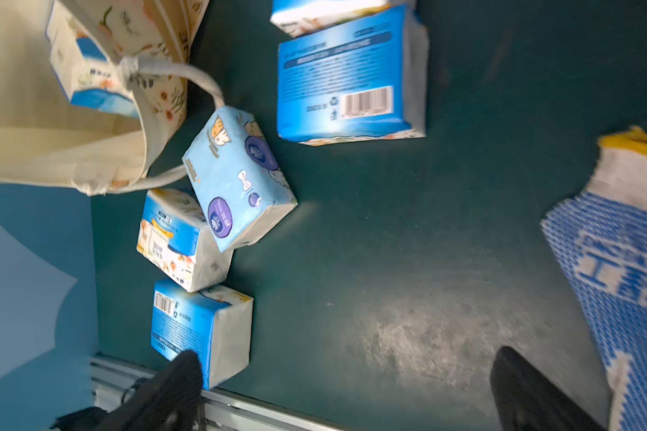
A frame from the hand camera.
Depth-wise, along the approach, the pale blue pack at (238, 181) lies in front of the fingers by 26 cm.
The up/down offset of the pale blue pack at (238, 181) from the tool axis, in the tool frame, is 5 cm down.
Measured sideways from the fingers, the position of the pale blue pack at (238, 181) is 12 cm left.
